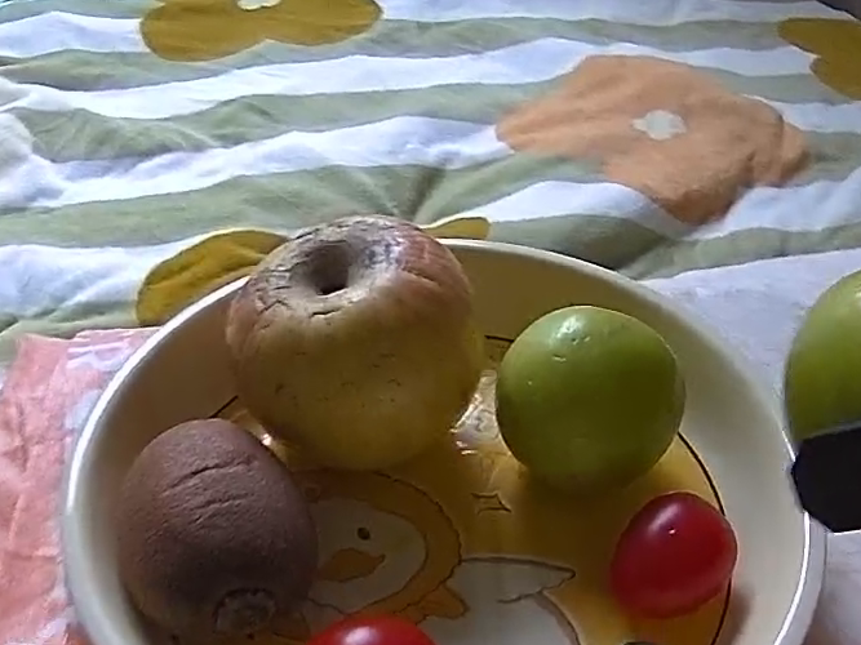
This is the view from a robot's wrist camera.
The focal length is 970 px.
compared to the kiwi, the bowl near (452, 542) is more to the right in this shot.
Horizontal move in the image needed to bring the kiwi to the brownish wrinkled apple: right.
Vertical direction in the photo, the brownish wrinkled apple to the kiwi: down.
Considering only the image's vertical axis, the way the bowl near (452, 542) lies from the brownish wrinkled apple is down.
